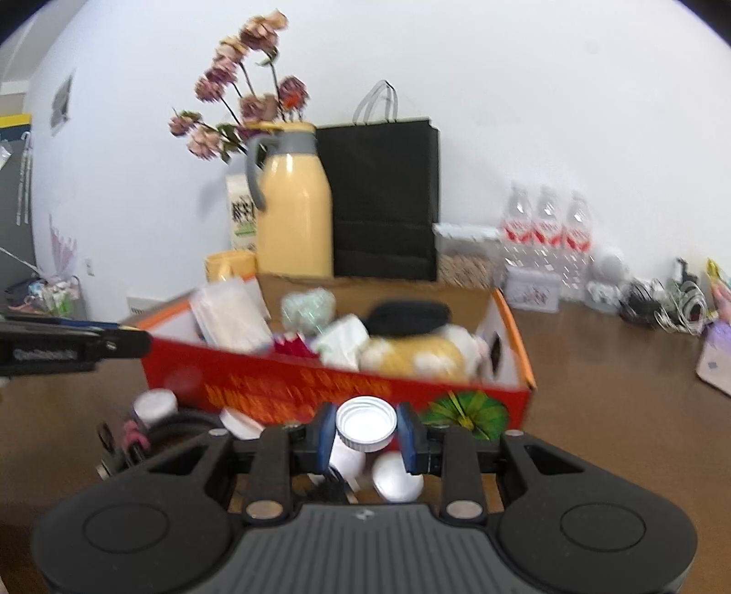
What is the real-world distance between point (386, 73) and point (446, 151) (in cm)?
23.1

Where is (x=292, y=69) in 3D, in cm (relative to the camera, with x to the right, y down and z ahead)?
(-18.4, -65.0, 64.8)

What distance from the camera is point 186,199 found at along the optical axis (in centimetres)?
90.4

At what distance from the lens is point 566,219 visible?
1.884 ft

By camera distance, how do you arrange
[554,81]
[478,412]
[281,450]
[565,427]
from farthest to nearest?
1. [554,81]
2. [565,427]
3. [478,412]
4. [281,450]

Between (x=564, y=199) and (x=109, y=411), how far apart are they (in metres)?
0.817

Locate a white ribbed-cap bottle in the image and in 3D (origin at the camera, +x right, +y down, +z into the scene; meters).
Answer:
(365, 422), at (0.000, 0.035, 0.126)

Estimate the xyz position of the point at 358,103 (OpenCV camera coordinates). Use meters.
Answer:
(-0.017, -0.507, 0.638)

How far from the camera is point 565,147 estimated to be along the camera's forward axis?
54.0cm

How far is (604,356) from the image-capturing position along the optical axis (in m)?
0.383

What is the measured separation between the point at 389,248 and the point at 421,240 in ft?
0.212

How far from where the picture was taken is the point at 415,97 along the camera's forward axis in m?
0.599

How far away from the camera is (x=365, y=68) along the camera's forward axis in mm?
601

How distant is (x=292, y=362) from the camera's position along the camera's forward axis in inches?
8.73

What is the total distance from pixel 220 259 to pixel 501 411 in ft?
1.751

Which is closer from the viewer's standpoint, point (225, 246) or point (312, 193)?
point (312, 193)

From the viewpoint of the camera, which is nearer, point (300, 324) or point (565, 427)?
point (565, 427)

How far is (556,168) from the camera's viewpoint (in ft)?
1.853
